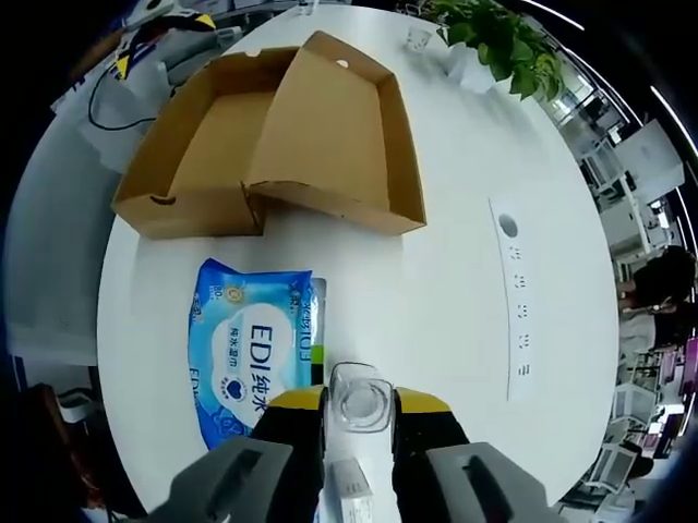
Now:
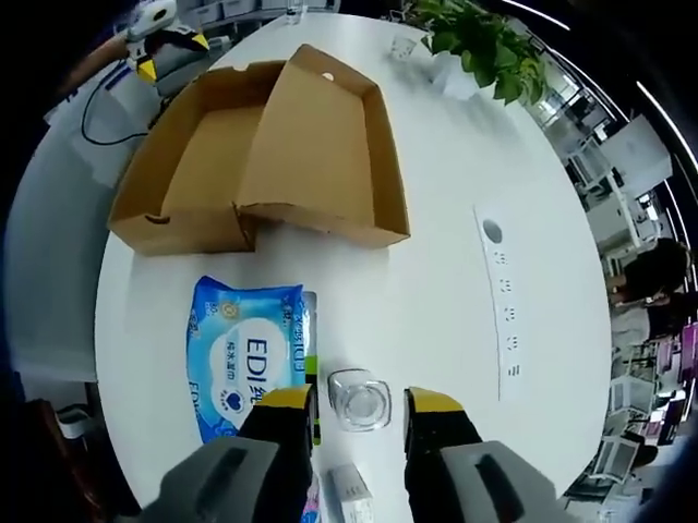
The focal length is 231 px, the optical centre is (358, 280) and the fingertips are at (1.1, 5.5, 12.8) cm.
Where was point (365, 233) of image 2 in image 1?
[381, 218]
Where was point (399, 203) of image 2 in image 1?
[415, 190]
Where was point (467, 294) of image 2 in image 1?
[481, 288]
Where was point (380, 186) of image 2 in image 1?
[395, 173]
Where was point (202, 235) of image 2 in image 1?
[209, 217]
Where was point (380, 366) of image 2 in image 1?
[388, 359]
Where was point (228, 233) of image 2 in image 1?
[236, 215]
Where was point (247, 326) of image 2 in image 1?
[251, 311]
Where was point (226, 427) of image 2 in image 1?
[225, 416]
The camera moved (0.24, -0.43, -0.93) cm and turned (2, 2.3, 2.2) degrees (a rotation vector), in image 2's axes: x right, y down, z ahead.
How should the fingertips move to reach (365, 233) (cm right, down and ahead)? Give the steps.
Match in image 1: (381, 218)
Lens distortion: small
Corrected for the turn = (381, 218) rotated by (-2, -2.3, -2.2) degrees = (369, 226)
Disparity in y = 226 - 233 = -7 px, too small to triangulate
Depth ≈ 20.4 cm
Right of the camera ≈ 0.6 cm
Down from the camera ≈ -4.3 cm
Offset = (right, down, depth) - fingertips = (0.6, -4.3, 20.4) - (1.1, 5.5, 12.8) = (-0.5, -9.8, 7.6) cm
Between the fingers? no
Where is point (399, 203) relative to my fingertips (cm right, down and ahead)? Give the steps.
Match in image 1: (415, 190)
Lens distortion: small
Corrected for the turn = (415, 190) rotated by (-2, -2.3, -2.2) degrees = (401, 198)
Disparity in y = 198 - 203 = -5 px, too small to triangulate
Depth ≈ 23.1 cm
Right of the camera ≈ 4.3 cm
Down from the camera ≈ -8.1 cm
Offset = (right, down, depth) - fingertips = (4.3, -8.1, 23.1) - (1.1, 5.5, 12.8) = (3.2, -13.6, 10.3) cm
Between the fingers? no
